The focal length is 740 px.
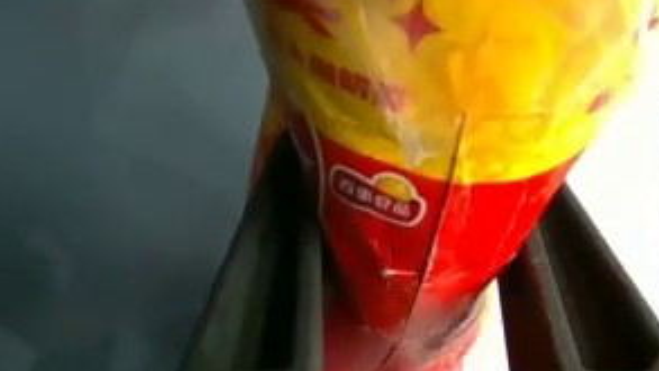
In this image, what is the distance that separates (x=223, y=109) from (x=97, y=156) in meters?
0.050

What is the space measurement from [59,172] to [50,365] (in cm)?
7.0

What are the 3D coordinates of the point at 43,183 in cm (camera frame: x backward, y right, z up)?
(-26.0, -10.1, 0.0)

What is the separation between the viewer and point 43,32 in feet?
0.972

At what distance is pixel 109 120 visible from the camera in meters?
0.277

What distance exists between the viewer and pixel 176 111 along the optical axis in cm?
28.3

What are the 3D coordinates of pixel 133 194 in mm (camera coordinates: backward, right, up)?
(-263, -70, -4)

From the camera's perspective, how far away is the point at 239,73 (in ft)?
0.977

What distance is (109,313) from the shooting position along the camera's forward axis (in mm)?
240

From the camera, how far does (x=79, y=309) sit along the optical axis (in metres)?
0.239

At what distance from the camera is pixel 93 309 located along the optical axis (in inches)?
9.46

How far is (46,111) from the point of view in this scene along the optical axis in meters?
0.275

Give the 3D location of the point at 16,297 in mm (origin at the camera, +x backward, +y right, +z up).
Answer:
(-239, -101, -36)

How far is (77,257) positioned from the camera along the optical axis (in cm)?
24.9
